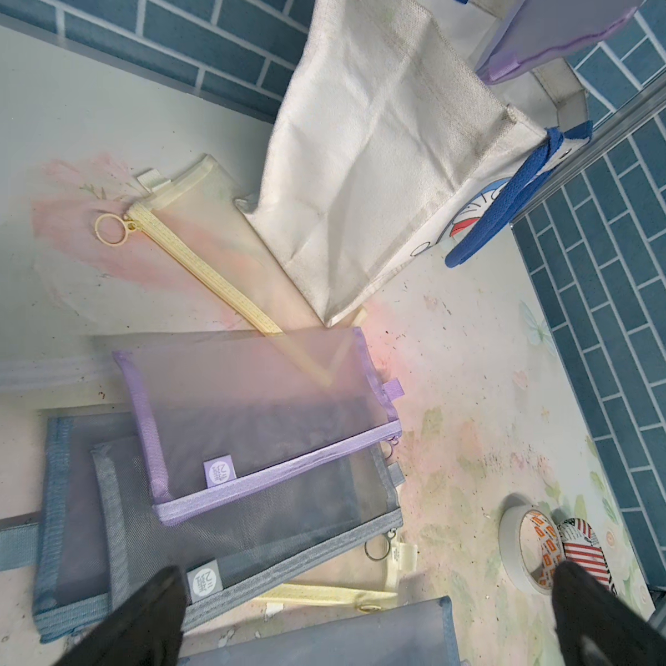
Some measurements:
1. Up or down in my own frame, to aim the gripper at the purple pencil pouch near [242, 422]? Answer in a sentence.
In the tool frame, the vertical direction toward the purple pencil pouch near [242, 422] is down.
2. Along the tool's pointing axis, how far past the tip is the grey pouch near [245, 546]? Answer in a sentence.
The forward distance from the fingertips along the gripper's axis to the grey pouch near [245, 546] is 13.3 centimeters.
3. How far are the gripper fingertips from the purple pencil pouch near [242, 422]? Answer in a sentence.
Distance from the claw tips to the purple pencil pouch near [242, 422] is estimated at 24.7 centimeters.
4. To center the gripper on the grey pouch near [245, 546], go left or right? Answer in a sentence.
Measured against the claw, the grey pouch near [245, 546] lies left.
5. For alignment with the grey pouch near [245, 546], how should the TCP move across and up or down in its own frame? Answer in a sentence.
Aligning the claw with the grey pouch near [245, 546] in the gripper's frame takes 9.5 centimeters left and 16.4 centimeters down.
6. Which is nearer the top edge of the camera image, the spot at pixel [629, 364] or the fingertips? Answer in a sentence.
The spot at pixel [629, 364] is nearer the top of the camera image than the fingertips.
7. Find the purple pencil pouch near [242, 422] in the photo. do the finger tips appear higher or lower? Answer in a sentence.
The finger tips are lower in the photo.
